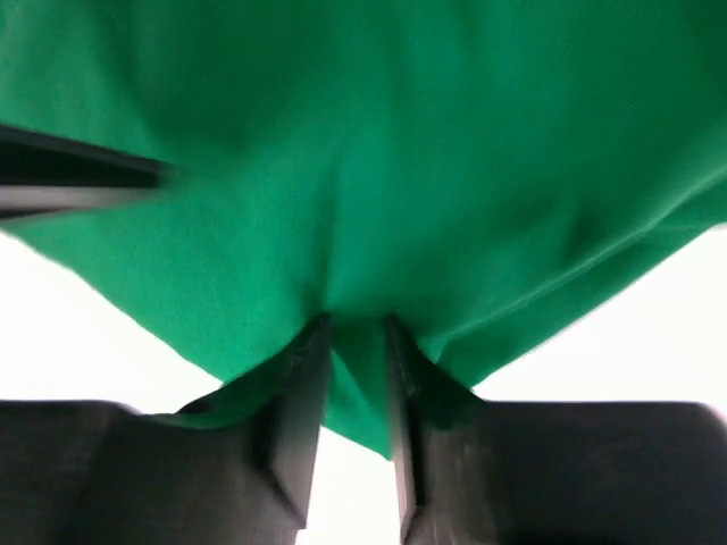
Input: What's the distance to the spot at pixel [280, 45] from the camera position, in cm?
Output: It's about 9.5cm away.
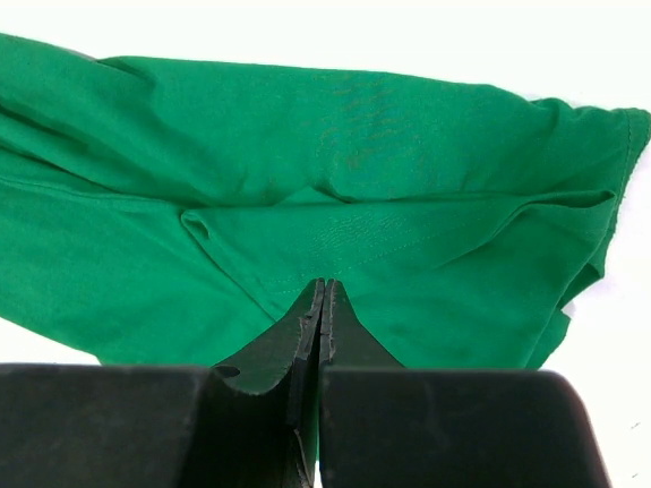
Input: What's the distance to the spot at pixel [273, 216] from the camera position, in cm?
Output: It's about 20.6cm away.
